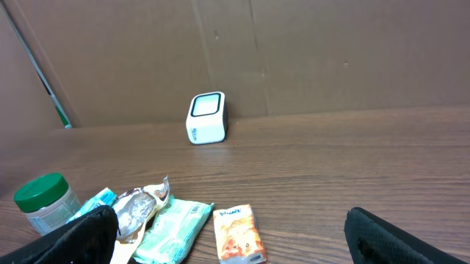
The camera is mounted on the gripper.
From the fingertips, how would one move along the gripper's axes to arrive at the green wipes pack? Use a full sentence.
My fingers reach the green wipes pack once I move 8.0 centimeters left, 17.6 centimeters down and 14.7 centimeters forward.

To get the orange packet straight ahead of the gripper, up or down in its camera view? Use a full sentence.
In the wrist camera image, pointing straight at the orange packet requires the gripper to move down.

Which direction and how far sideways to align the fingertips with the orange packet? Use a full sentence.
The lateral shift required before the jaws line up with the orange packet is 0.8 centimeters right.

